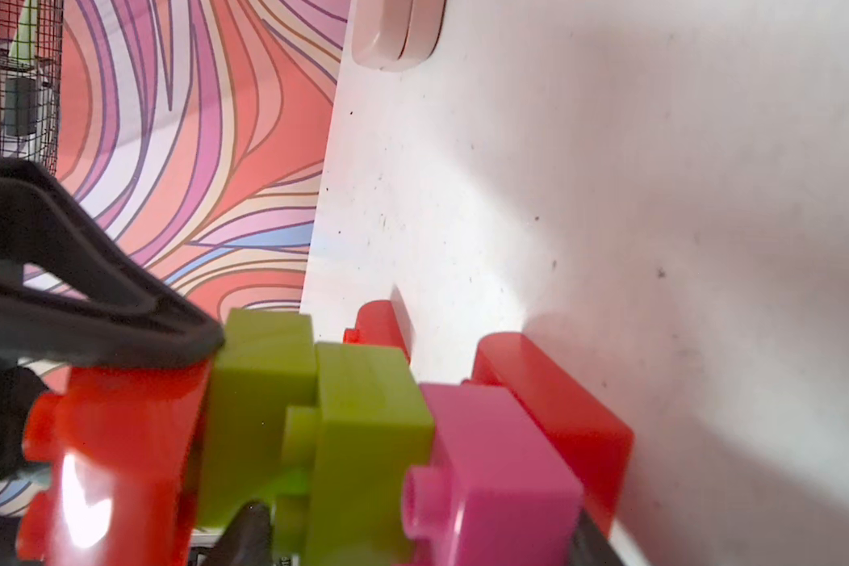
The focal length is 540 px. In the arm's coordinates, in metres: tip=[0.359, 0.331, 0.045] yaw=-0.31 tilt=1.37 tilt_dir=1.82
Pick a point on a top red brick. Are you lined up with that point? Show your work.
Top red brick: pixel (122, 517)
Spot straight below the gripper: (421, 529)
Error right in the picture: about 0.006 m (as if seen from straight overhead; perspective puts the point's pixel left of the landing spot)
Error up in the picture: about 0.000 m
Picture right, in the arm's axes = (cos(yaw), sin(yaw)) = (cos(-0.31), sin(-0.31)) = (0.952, -0.305)
Picture up, in the arm's axes = (-sin(yaw), cos(yaw)) = (0.305, 0.952)
Move = error right * picture right + error up * picture up = 0.006 * (0.952, -0.305) + 0.000 * (0.305, 0.952) = (0.006, -0.002) m
New position = tip + move = (0.359, 0.331) + (0.006, -0.002) = (0.365, 0.329) m
Length of the move = sqrt(0.006^2 + (-0.002)^2) = 0.006 m
Lined up (within 0.02 m)? 0.006 < 0.02, so yes
